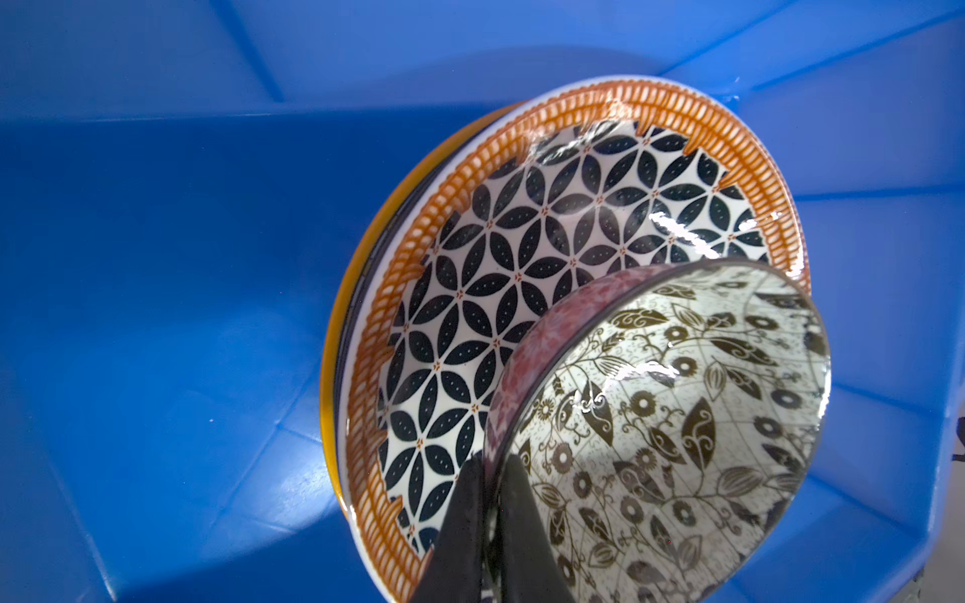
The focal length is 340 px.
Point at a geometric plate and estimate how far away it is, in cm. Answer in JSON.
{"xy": [521, 250], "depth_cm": 13.4}
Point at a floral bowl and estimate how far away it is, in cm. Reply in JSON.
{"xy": [679, 417], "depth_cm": 13.7}
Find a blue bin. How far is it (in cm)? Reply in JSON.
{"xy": [156, 262], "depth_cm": 11.4}
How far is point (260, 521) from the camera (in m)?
0.137
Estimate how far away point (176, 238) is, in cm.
11.5
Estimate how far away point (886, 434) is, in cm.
17.0
